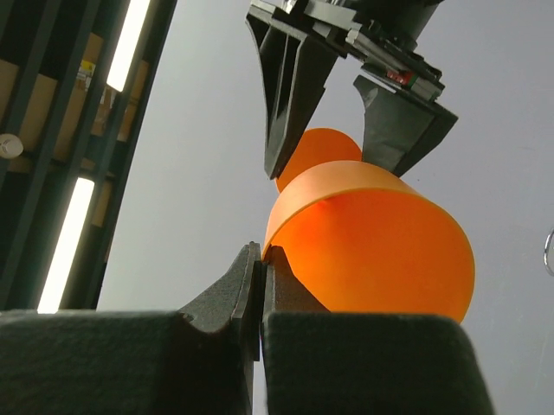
Need the farther of the surface at (4, 125) and the surface at (487, 260) from the camera.
The surface at (4, 125).
Estimate the distance between the camera and the surface at (42, 168).
155.5 centimeters.
I'd like to know the distance between the surface at (4, 125) and the surface at (42, 168).
21.9 centimeters.
What depth would a depth sensor at the camera report for the surface at (454, 292)?
13.7 centimeters.
